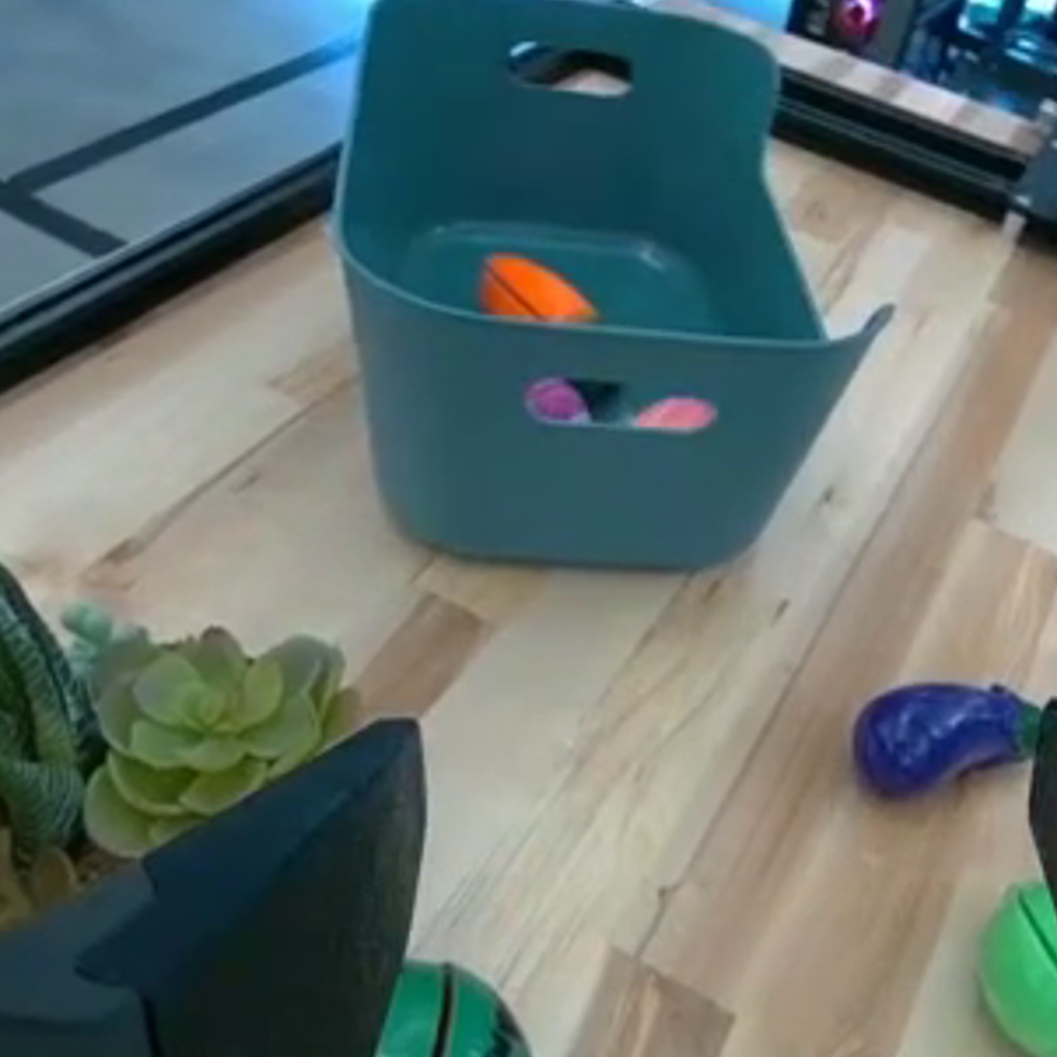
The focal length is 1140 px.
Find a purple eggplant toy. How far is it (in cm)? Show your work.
Pixel: (936, 729)
Opposite edges: (929, 685), (957, 772)
Size in pixels = √((957 − 929)² + (772 − 685)²) = 91 px
True size ≈ 2.9 cm
Distance = focal length × true size / size in pixels = 1140 × 2.9 / 91 = 36.3 cm
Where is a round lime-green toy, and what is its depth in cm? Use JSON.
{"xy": [1037, 995], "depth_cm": 30.5}
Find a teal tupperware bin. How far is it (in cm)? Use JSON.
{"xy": [600, 183], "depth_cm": 58.0}
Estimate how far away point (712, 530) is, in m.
0.421
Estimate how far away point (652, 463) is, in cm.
38.6
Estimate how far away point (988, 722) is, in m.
0.378
